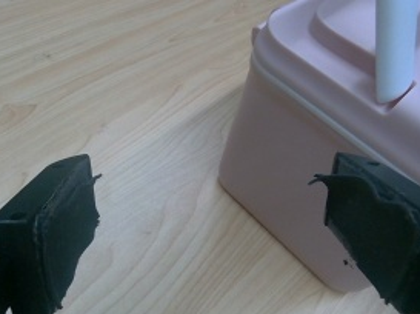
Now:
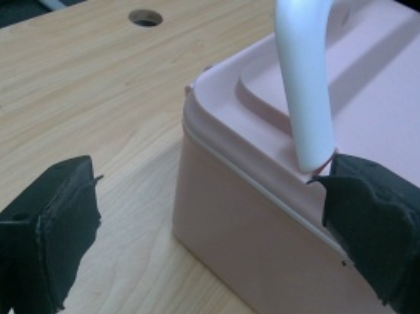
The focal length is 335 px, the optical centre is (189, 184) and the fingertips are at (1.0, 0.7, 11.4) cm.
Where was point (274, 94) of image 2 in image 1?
[352, 28]
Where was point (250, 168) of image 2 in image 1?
[321, 102]
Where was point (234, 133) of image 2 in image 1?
[309, 65]
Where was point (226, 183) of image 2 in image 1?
[291, 121]
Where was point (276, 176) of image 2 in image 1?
[350, 109]
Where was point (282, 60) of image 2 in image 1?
out of view
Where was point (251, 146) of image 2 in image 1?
[326, 79]
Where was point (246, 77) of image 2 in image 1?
[323, 12]
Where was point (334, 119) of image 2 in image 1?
[417, 49]
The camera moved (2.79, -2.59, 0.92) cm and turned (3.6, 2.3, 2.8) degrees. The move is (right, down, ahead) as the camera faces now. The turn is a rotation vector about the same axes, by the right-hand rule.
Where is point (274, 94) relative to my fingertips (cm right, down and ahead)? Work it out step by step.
In image 1: (352, 28)
Lens distortion: small
Corrected for the turn = (352, 28) rotated by (-3.6, -2.3, -2.8) degrees = (325, 48)
Parallax in x = 325 - 274 = 51 px
Pixels from centre = 325 - 189 = 136 px
Depth = (focal length * move right - pixels from centre * move ahead) / parallax = (335 * 2.79 - 136 * 0.92) / 51 = (934.65 - 125.12) / 51 = 809.53 / 51 = 15.9 cm
Right of the camera = (x - centre x) * depth / focal length = (274 - 189) * 15.9 / 335 = 4.0 cm
Down from the camera = (y - centre y) * depth / focal length = (94 - 184) * 15.9 / 335 = -4.3 cm
Offset = (right, down, depth) - fingertips = (4.0, -4.3, 15.9) - (1.0, 0.7, 11.4) = (3.0, -5.0, 4.5) cm
Between the fingers? no
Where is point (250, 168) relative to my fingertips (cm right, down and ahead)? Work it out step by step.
In image 1: (321, 102)
Lens distortion: small
Corrected for the turn = (321, 102) rotated by (-3.6, -2.3, -2.8) degrees = (301, 119)
Parallax in x = 301 - 250 = 51 px
Pixels from centre = 301 - 189 = 112 px
Depth = (focal length * move right - pixels from centre * move ahead) / parallax = (335 * 2.79 - 112 * 0.92) / 51 = (934.65 - 103.04) / 51 = 831.61 / 51 = 16.3 cm
Right of the camera = (x - centre x) * depth / focal length = (250 - 189) * 16.3 / 335 = 3.0 cm
Down from the camera = (y - centre y) * depth / focal length = (168 - 184) * 16.3 / 335 = -0.8 cm
Offset = (right, down, depth) - fingertips = (3.0, -0.8, 16.3) - (1.0, 0.7, 11.4) = (2.0, -1.5, 4.9) cm
Between the fingers? no
